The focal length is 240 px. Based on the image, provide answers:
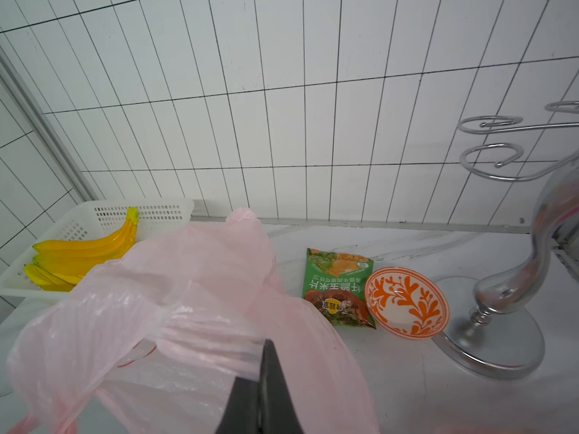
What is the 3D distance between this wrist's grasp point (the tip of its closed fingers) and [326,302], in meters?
0.359

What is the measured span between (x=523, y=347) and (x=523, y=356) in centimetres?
1.3

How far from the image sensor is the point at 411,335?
37.7 cm

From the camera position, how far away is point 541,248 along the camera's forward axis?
0.319 meters

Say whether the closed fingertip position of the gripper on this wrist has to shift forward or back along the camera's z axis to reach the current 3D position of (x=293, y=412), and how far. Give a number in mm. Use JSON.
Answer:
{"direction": "back", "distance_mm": 31}

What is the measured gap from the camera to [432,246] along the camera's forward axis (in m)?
0.553

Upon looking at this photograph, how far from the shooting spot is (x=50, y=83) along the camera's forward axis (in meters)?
0.505

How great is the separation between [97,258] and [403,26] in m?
0.720

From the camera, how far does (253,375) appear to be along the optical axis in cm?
7.4

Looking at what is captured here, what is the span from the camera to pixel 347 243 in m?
0.568

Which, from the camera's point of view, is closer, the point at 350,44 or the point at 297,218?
the point at 350,44

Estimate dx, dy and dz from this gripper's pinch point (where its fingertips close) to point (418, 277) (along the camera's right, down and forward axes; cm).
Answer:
(22.1, 4.3, 34.2)

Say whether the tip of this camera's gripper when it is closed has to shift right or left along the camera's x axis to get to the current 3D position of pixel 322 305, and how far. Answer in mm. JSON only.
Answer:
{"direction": "right", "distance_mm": 66}

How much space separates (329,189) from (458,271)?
29.0cm

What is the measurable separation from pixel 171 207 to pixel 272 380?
0.576 meters

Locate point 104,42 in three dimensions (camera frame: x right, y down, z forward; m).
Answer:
(-0.377, -0.332, 0.447)

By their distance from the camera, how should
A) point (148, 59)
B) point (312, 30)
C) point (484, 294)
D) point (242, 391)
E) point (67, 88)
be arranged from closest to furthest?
1. point (242, 391)
2. point (484, 294)
3. point (312, 30)
4. point (148, 59)
5. point (67, 88)

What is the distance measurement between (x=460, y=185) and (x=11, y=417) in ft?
2.956

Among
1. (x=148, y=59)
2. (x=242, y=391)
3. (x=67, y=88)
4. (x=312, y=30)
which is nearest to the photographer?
(x=242, y=391)

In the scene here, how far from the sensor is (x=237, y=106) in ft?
1.647

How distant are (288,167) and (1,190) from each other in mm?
686

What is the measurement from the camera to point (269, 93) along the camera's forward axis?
1.581 ft

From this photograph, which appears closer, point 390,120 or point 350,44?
point 350,44

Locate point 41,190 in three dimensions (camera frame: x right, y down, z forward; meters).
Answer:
(-0.673, -0.068, 0.574)

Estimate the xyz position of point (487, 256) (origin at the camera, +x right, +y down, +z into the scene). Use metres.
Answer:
(0.380, 0.072, 0.530)

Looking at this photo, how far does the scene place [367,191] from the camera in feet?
1.940
